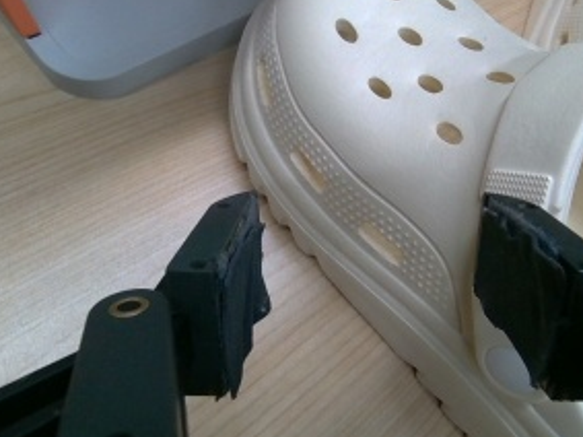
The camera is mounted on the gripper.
The range from the camera to the spot at column 443, row 308 is 139 millimetres.
The range from the camera to the spot at column 106, row 312 is 71 millimetres.
The range from the camera to the spot at column 394, row 347 is 171 millimetres.
The range from the camera to the spot at column 134, row 21 is 198 millimetres.
The range from the camera to the spot at column 25, row 60 is 190 millimetres.
The range from the camera to the spot at column 303, row 25 is 152 millimetres.
